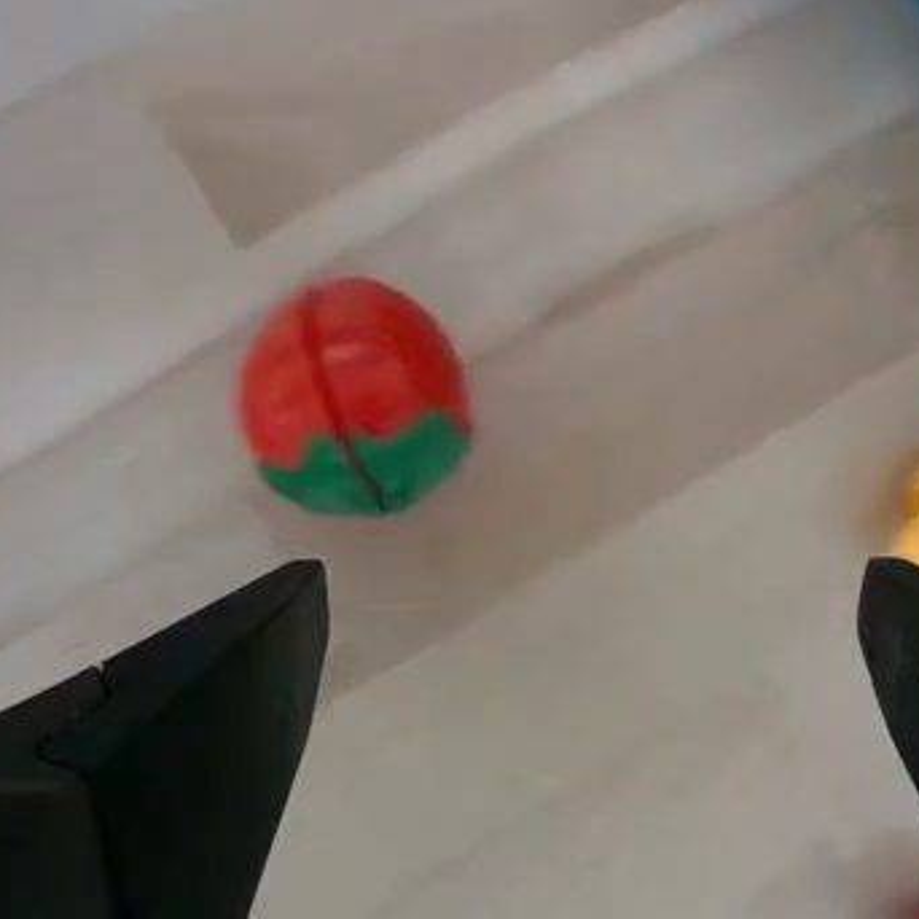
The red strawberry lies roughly 5.0 centimetres from the fingertips.
